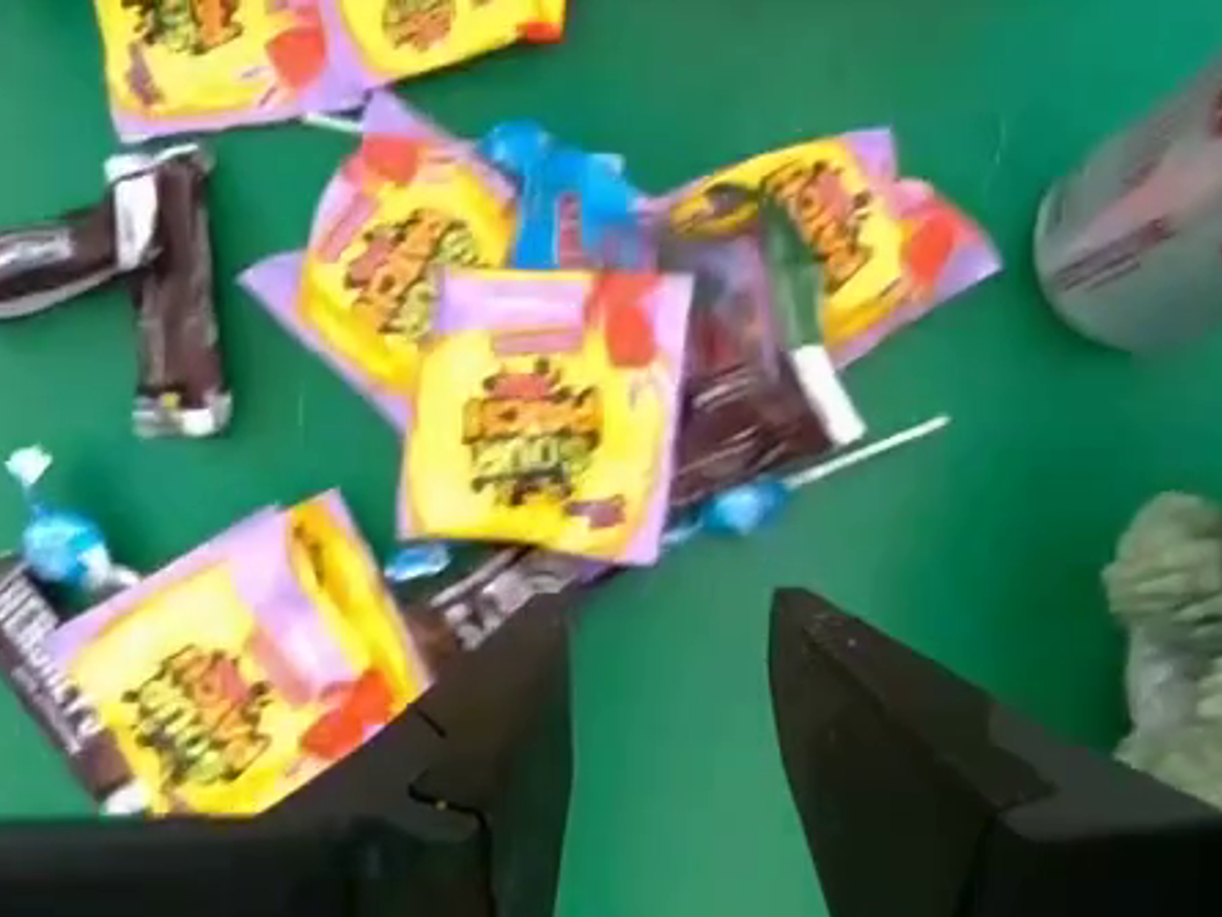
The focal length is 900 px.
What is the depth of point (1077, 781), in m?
0.06
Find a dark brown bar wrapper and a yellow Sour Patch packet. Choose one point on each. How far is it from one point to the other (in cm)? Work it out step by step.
Dark brown bar wrapper: at (6, 613), depth ~ 26.5 cm
Yellow Sour Patch packet: at (547, 382), depth ~ 24.6 cm
Offset across the image ~ 17.4 cm
Depth offset = 26.5 - 24.6 = 1.9 cm
Total distance = sqrt(offset across the image**2 + depth offset**2) = sqrt(17.4**2 + 1.9**2) = 17.5 cm
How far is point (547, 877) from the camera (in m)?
0.09
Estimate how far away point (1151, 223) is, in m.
0.22
